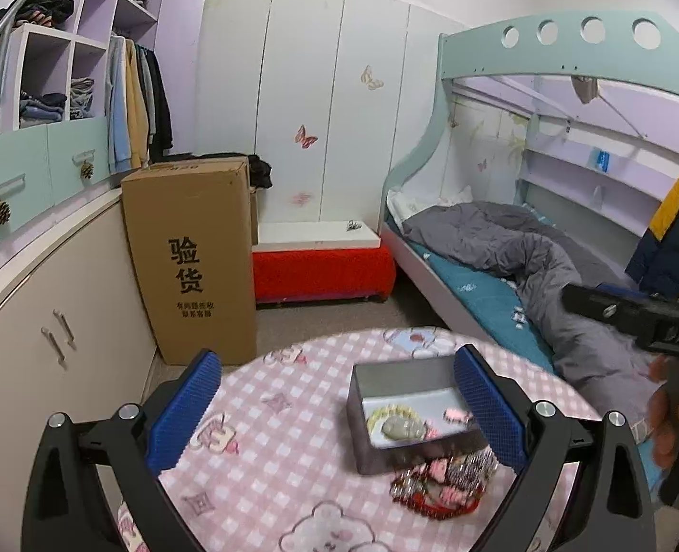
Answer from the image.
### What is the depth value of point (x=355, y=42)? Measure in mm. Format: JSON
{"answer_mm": 1252}

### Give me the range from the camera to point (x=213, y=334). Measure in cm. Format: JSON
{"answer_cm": 111.2}

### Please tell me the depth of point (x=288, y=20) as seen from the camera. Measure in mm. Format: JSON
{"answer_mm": 1111}

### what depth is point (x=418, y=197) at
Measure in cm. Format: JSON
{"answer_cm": 175.0}

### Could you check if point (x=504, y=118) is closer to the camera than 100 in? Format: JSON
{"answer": true}

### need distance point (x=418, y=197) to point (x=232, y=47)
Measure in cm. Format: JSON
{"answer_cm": 141.0}

